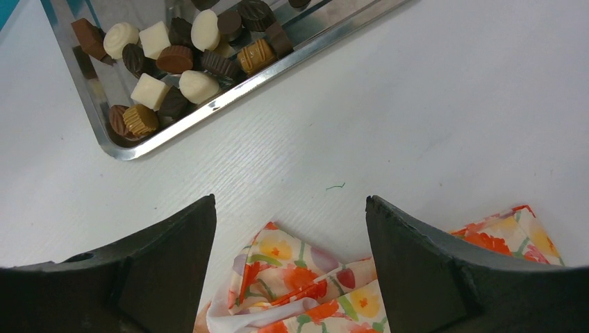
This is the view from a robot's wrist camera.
Should the end effector go left or right so it's aligned with the tray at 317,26?
(A) right
(B) left
Answer: A
How far in front of the end effector tip, along its axis, is the tray?
(A) 107 millimeters
(B) 190 millimeters
(C) 60 millimeters
Answer: B
How much does the wrist need to advance for the fingertips to be even with the chocolate at 280,43?
(A) 807 millimeters
(B) 280 millimeters
(C) 476 millimeters
(D) 165 millimeters
Answer: D
Relative to my fingertips, how far to the side is the chocolate at 280,43?
Answer: 9 millimeters left
